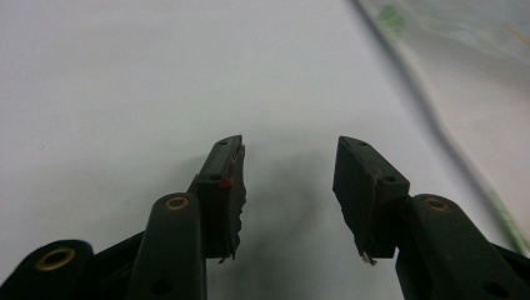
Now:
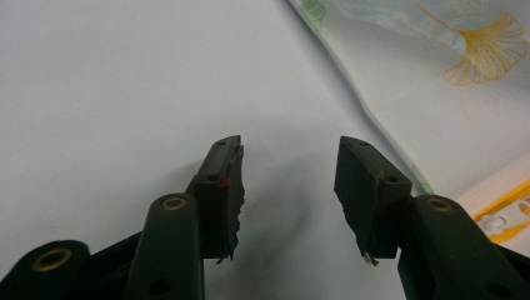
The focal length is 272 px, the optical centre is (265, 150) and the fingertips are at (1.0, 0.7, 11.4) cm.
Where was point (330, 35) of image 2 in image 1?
[408, 48]
